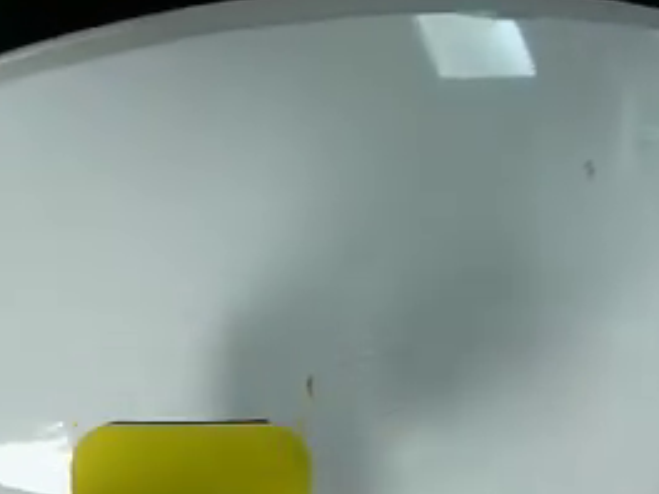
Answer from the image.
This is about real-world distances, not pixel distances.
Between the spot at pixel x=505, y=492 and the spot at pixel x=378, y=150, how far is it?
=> roughly 14.9 centimeters
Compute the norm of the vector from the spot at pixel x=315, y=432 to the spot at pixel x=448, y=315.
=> roughly 6.8 centimeters
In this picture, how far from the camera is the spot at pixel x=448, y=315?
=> roughly 20.3 centimeters
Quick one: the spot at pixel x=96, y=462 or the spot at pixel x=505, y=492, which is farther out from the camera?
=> the spot at pixel x=505, y=492
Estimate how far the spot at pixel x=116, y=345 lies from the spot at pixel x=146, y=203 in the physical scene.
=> roughly 5.4 centimeters
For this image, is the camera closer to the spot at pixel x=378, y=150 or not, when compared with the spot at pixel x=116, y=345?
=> no
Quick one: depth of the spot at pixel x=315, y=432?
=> roughly 18.6 centimeters
